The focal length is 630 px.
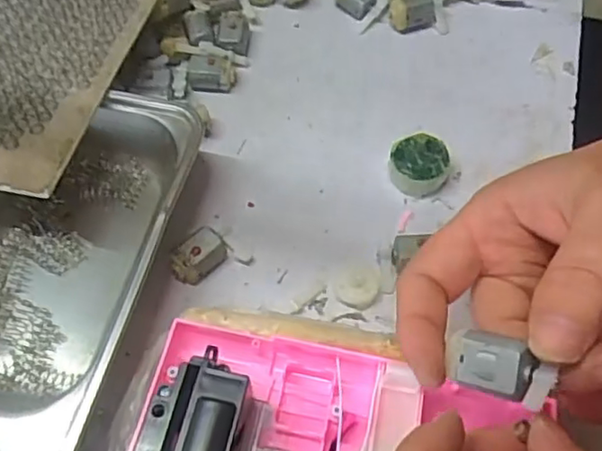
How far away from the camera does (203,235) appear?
0.32 m

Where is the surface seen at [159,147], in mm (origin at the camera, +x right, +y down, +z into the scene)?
(-77, -42, 341)

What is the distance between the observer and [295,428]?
260 millimetres

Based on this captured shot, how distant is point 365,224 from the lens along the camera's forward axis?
1.138ft

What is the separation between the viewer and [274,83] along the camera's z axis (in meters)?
0.40

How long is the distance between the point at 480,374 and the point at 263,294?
0.15m

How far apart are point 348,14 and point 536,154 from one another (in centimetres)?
15.6

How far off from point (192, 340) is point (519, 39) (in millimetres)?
297

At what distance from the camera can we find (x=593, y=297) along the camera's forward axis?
189mm

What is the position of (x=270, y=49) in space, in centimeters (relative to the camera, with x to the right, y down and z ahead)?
(-2.0, -11.4, 40.7)

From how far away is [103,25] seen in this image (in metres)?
0.35

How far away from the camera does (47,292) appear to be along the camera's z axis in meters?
0.32

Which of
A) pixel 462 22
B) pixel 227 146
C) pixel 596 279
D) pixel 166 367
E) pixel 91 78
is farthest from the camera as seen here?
pixel 462 22

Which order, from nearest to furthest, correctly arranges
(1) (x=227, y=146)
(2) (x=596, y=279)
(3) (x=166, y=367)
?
(2) (x=596, y=279) < (3) (x=166, y=367) < (1) (x=227, y=146)

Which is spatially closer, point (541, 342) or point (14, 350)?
point (541, 342)

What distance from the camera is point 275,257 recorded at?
1.096ft

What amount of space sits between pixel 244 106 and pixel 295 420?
0.20 meters

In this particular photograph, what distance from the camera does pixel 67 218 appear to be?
33.5 centimetres

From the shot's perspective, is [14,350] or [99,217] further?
[99,217]

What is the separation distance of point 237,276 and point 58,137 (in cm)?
11.2

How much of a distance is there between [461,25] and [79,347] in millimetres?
314

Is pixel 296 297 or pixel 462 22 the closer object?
pixel 296 297

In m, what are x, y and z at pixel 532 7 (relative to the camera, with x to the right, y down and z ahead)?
(0.158, -0.149, 0.427)
